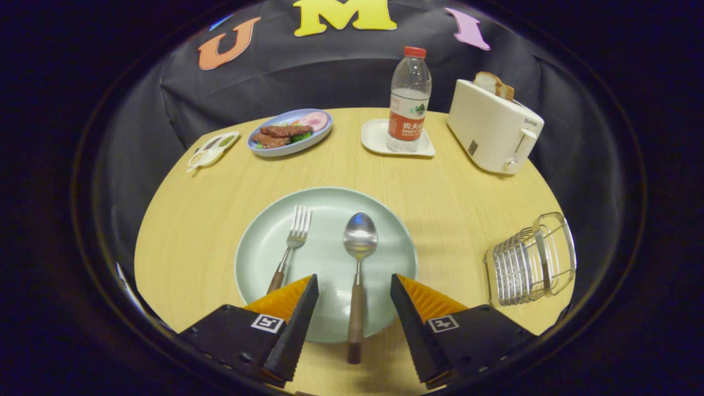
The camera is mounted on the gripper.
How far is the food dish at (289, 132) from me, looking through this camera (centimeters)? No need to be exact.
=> 32 cm or so.
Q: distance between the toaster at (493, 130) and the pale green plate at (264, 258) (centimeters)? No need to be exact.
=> I'd say 40 cm.
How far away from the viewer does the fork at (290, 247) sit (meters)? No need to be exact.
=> Approximately 0.20 m.
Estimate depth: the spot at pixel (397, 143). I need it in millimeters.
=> I'd say 294 mm.
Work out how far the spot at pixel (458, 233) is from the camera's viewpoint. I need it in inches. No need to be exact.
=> Its depth is about 8 in.
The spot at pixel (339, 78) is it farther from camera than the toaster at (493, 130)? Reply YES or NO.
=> YES
